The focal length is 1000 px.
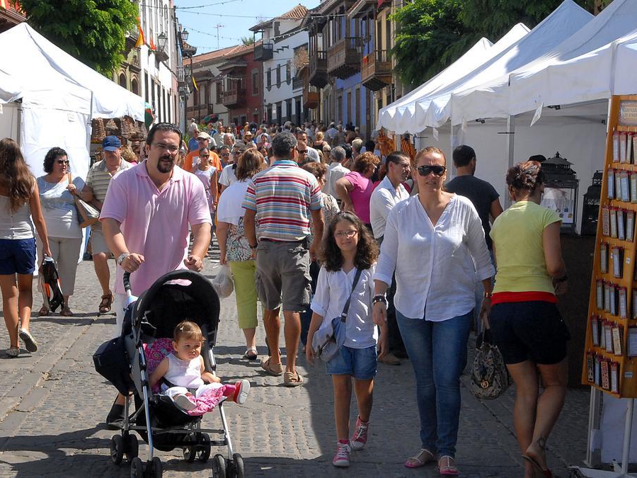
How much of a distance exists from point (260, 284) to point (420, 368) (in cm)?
264

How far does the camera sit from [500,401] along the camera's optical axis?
7.52 m

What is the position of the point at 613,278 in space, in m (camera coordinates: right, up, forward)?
(1.64, -0.22, 5.60)

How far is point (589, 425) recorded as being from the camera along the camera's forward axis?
5.99 m

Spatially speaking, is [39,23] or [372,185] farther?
[39,23]

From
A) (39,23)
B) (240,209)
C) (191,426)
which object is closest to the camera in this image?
(191,426)

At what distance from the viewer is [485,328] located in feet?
19.6

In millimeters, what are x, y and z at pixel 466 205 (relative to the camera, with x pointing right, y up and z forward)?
(831, 191, 5627)

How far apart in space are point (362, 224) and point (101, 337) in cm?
436

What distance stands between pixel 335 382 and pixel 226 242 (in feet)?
9.79

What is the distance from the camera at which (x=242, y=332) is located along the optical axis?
410 inches

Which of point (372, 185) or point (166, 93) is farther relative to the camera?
point (166, 93)

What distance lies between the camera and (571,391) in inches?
304

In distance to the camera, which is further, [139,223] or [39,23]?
[39,23]

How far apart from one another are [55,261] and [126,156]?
239 cm

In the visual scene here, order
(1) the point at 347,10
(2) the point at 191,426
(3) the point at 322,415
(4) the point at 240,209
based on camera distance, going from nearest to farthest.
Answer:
(2) the point at 191,426, (3) the point at 322,415, (4) the point at 240,209, (1) the point at 347,10

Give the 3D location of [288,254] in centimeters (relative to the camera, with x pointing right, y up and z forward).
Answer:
(-24, -12, 784)

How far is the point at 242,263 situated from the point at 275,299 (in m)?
0.72

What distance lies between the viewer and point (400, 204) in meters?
5.67

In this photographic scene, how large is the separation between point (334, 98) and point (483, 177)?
50.5 metres

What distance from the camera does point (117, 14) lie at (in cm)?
2631

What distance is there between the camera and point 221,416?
5.19 metres

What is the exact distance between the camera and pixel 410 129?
1316cm
